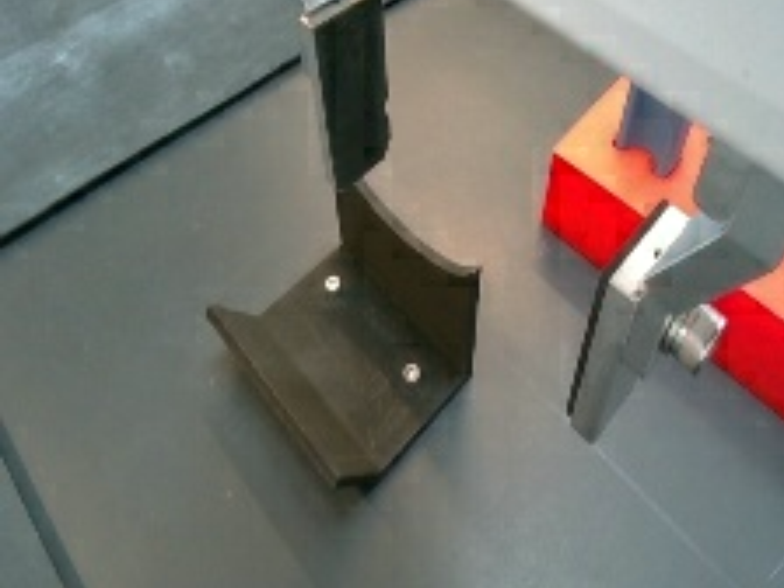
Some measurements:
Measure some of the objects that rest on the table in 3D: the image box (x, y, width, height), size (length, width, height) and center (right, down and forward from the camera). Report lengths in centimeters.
1. black plastic bracket: [206, 186, 274, 300], [11.8, 10.5, 6.1], [-2.9, 2.8, 32.3] cm

